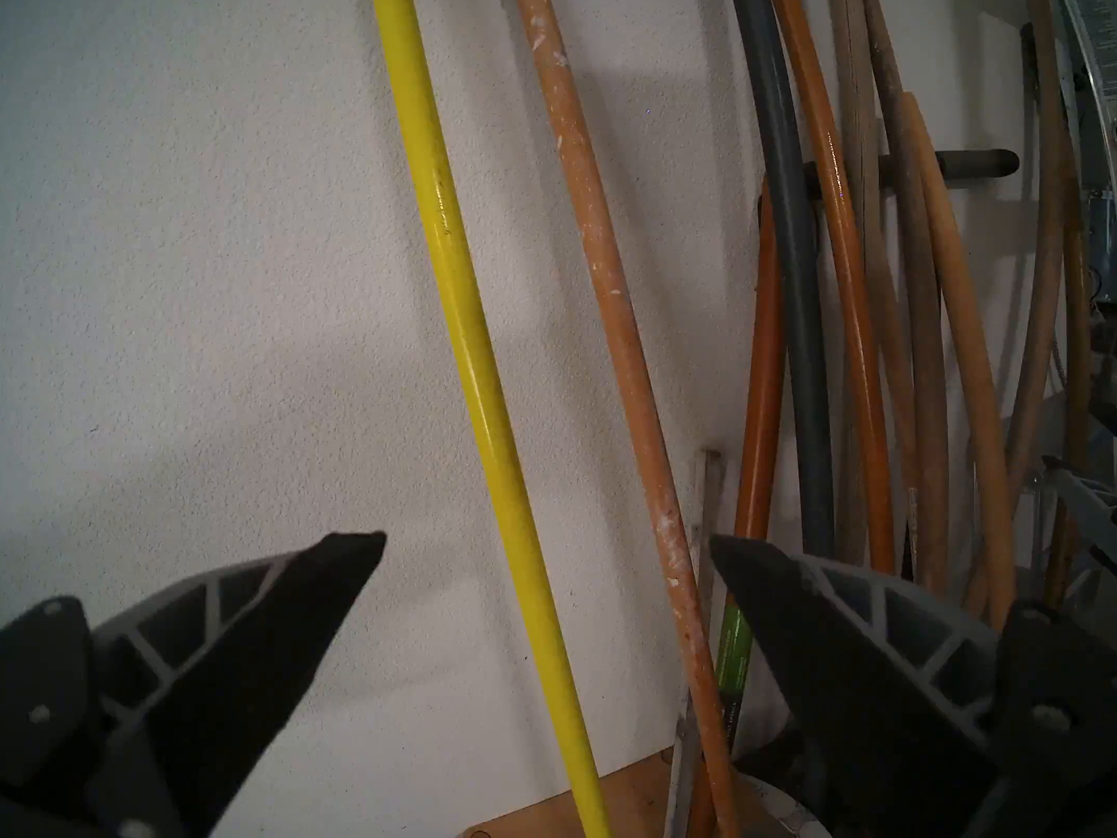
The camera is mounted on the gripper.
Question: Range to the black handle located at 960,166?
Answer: approx. 0.497m

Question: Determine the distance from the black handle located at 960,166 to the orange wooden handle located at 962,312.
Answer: approx. 0.250m

